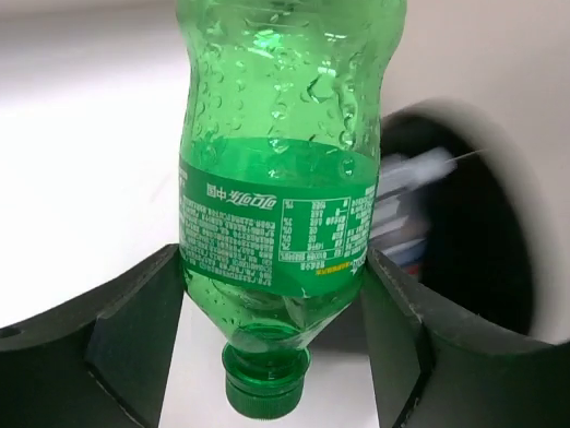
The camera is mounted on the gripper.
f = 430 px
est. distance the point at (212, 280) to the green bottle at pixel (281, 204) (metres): 0.03
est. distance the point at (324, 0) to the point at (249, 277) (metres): 0.07
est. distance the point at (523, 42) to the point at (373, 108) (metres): 0.60
